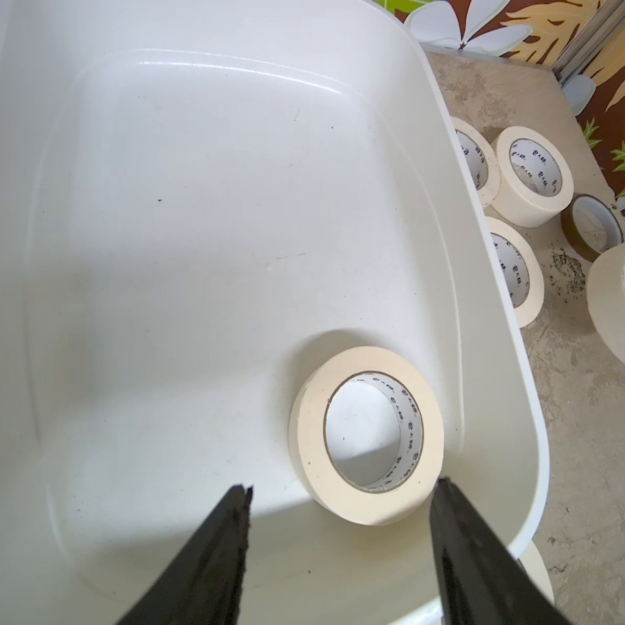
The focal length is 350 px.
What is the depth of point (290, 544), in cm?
24.6
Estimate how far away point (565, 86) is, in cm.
65.8
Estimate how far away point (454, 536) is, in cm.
8.1
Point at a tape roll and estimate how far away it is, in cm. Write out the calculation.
Pixel: (380, 502)
Opposite edges: (318, 369), (417, 506)
Size in pixels = √((417 - 318)² + (506 - 369)²) = 169 px
Real size ≈ 11.6 cm
Depth = focal length × real size / size in pixels = 350 × 11.6 / 169 = 24.0 cm
